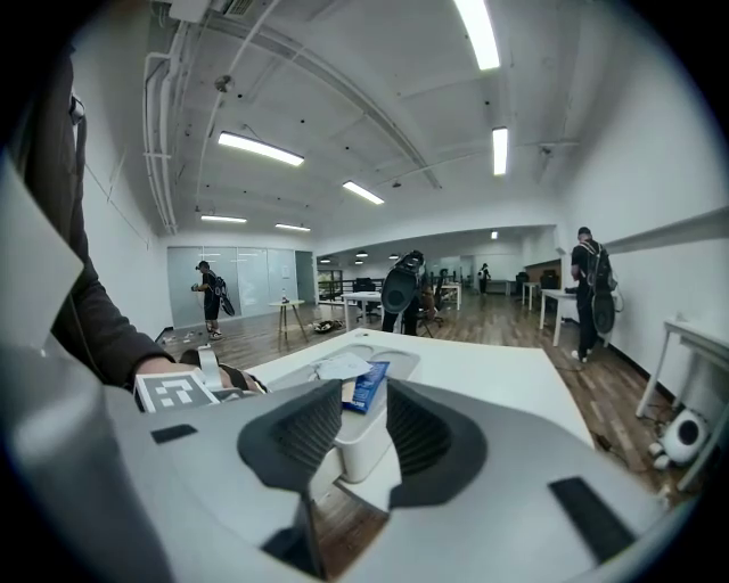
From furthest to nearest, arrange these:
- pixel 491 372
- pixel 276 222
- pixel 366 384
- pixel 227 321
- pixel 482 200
pixel 276 222
pixel 227 321
pixel 482 200
pixel 491 372
pixel 366 384

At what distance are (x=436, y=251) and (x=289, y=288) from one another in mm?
5227

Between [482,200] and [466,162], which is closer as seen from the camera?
[466,162]

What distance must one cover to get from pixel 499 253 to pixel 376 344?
19.945ft

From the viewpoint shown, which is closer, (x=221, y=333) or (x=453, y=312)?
(x=221, y=333)

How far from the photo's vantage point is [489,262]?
494.4cm

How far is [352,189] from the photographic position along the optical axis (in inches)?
118.55

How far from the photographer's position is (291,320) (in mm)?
4051

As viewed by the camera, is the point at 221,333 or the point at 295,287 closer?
the point at 221,333

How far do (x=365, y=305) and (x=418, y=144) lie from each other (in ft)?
10.38

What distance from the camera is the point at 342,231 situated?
18.550 ft

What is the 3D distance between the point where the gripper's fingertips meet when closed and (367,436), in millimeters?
127

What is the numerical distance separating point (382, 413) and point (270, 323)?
4.50 meters

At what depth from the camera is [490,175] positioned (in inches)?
115.05

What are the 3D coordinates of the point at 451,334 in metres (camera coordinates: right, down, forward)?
(1.469, 0.683, 2.742)

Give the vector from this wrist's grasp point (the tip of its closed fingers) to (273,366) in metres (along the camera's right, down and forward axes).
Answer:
(-0.285, 0.174, 0.378)

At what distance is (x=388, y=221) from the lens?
4.71m

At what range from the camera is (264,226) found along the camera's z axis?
5.05 m

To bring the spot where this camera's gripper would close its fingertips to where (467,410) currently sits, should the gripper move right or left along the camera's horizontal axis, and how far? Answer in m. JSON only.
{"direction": "right", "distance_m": 0.052}

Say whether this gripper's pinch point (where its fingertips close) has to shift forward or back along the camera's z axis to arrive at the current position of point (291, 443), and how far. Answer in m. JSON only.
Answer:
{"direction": "back", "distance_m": 0.044}

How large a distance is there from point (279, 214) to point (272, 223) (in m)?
0.42

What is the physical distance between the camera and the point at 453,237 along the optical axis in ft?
17.32

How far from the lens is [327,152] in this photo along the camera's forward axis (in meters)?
2.78

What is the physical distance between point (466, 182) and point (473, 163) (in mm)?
721

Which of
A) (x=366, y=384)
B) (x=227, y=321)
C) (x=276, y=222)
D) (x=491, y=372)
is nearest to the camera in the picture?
(x=366, y=384)

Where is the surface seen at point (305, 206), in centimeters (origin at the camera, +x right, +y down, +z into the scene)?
(-196.7, -287.3, 509.4)

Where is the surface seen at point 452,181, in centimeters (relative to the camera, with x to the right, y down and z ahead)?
(209.5, -273.5, 346.7)
